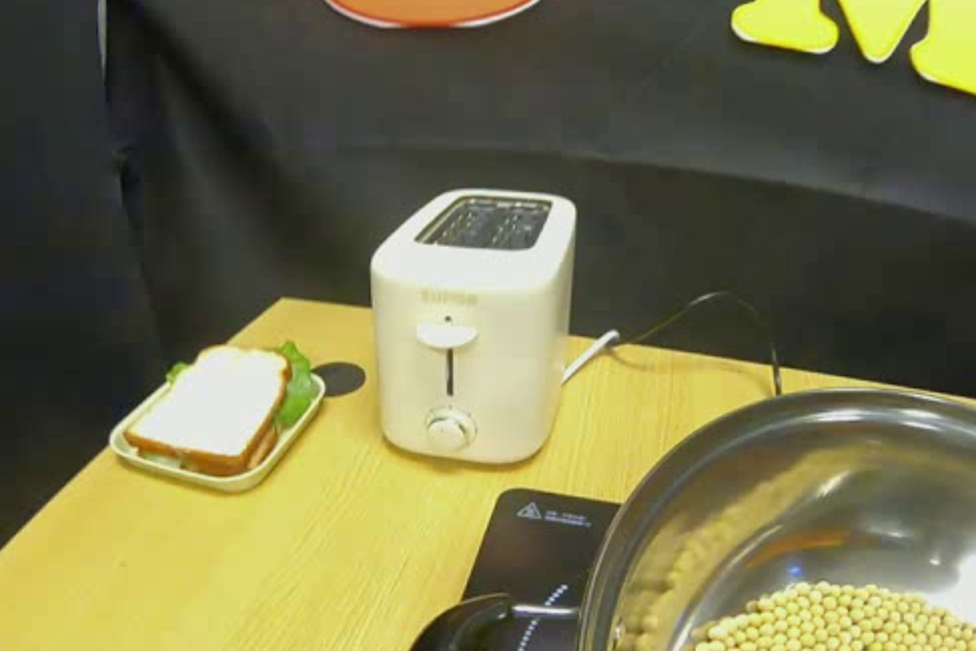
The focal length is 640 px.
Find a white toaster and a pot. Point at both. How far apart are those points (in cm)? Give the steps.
White toaster: at (471, 267), depth ~ 37.6 cm
Pot: at (872, 487), depth ~ 23.3 cm
Difference in the image plane ~ 21.8 cm
Depth difference = 37.6 - 23.3 = 14.3 cm
Distance = sqrt(difference in the image plane**2 + depth difference**2) = sqrt(21.8**2 + 14.3**2) = 26.1 cm
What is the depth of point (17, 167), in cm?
50.7
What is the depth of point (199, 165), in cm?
64.9
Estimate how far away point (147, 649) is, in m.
0.28
